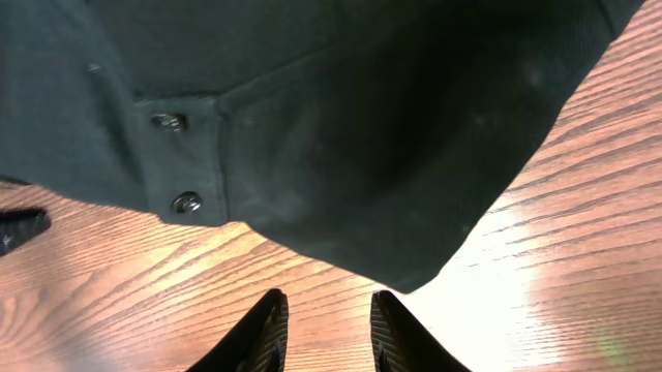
Measured from the fingertips, the black garment near (341, 118) is 7.3 centimeters away.
